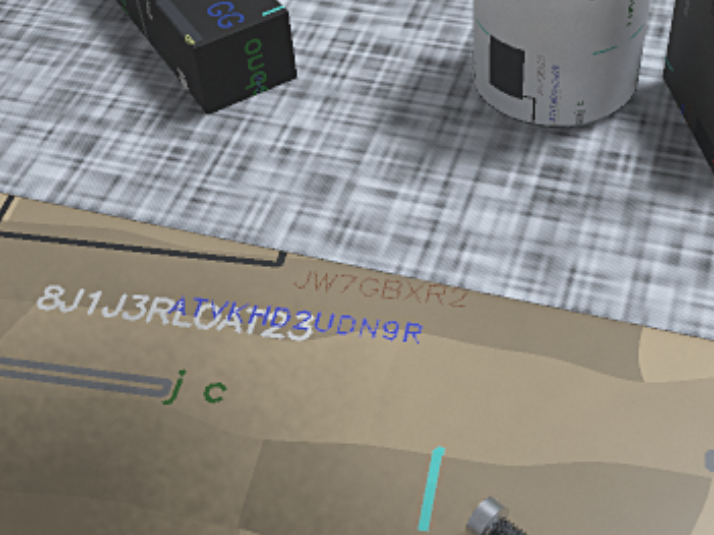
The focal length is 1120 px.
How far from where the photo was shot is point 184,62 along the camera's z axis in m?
0.504

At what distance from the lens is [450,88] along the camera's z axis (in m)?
0.510

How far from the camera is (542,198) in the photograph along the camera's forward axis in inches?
18.07

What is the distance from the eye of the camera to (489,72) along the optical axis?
18.93 inches
